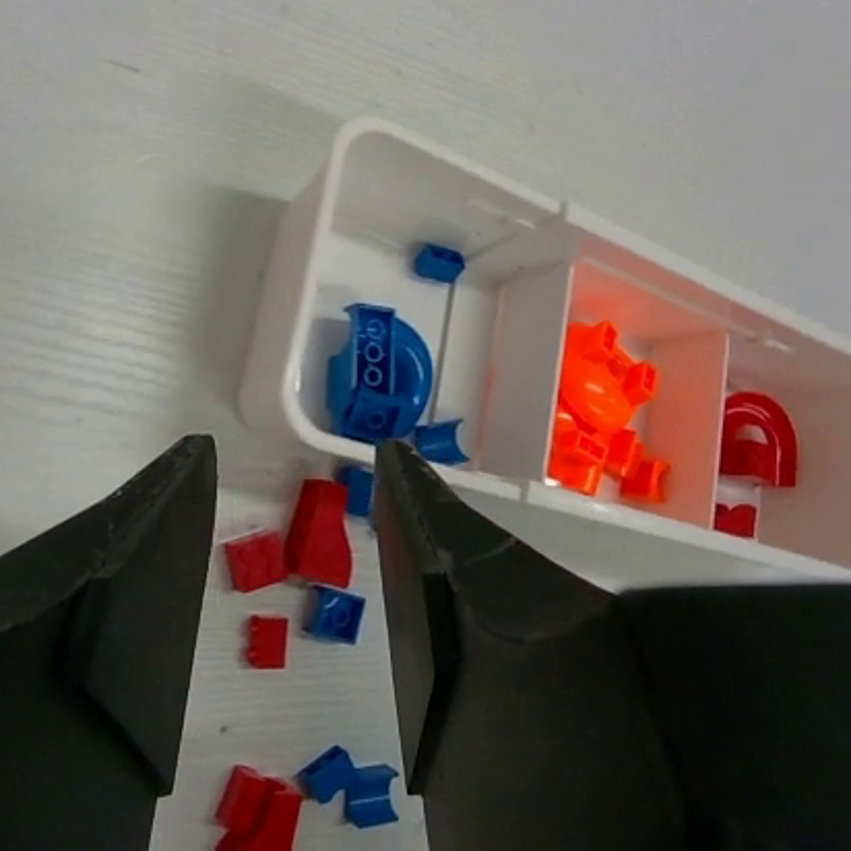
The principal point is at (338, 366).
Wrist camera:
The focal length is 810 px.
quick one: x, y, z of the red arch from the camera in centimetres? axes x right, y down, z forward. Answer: (19.0, 4.1, 35.6)
